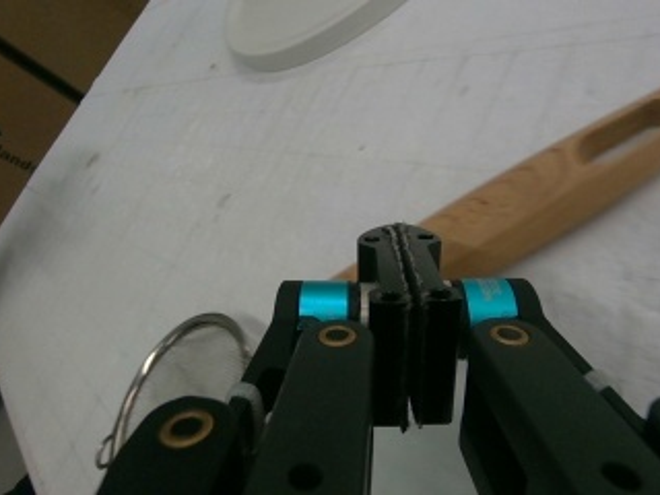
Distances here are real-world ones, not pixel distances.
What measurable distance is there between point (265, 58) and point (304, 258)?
0.455 ft

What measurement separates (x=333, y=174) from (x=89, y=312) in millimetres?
178

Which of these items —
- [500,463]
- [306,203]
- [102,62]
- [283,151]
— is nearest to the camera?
[500,463]

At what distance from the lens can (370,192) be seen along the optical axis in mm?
164

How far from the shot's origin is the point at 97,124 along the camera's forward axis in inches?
17.61

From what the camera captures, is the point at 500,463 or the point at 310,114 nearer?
the point at 500,463

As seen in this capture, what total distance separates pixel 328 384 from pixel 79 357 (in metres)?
0.239

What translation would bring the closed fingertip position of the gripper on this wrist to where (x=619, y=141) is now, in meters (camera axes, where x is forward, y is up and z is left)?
(0.001, 0.034, -0.062)

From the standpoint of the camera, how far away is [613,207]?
108mm

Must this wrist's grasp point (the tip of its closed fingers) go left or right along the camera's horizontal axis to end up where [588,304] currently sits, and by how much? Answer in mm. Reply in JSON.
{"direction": "right", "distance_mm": 47}

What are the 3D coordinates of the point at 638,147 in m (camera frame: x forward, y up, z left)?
(0.105, 0.024, -0.075)

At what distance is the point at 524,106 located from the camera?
13.8cm

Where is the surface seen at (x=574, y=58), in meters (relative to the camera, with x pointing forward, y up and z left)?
(0.134, 0.058, -0.075)

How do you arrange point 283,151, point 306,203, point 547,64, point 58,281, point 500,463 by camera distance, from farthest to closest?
point 58,281, point 283,151, point 306,203, point 547,64, point 500,463

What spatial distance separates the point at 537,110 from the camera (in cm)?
13.4

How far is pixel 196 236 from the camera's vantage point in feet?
0.749

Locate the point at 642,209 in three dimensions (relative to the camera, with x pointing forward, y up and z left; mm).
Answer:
(103, 9, -74)

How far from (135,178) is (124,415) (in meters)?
0.183

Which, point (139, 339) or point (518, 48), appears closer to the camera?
point (518, 48)

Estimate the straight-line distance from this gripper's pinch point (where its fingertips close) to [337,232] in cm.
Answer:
5.6

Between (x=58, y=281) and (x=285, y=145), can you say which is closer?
(x=285, y=145)

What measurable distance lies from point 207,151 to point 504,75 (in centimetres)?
17.5

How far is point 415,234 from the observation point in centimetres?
10.0

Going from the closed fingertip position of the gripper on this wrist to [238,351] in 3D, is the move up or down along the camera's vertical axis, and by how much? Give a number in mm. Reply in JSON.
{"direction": "down", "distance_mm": 32}

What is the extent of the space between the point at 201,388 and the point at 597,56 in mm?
175

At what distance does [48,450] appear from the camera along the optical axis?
226mm

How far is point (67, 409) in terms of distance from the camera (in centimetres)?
23.3
